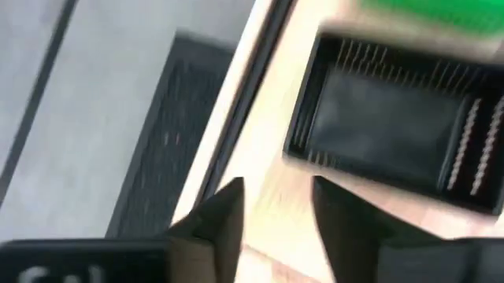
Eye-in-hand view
does the gripper need to shift left to line up with the green basket seen at (475, 15)
No.
Lining up with the black basket seen at (449, 75) — what's the left/right and up/down move for the gripper? [cm] Number only. Positive means right and up.
[16.4, 3.6]
Would a 9 cm advance of the TCP along its approach vector fall short of the green basket seen at (475, 15)?
Yes.
Along the approach direction, how far is the black basket seen at (449, 75) past the fingertips? [cm] Number only.
13.7
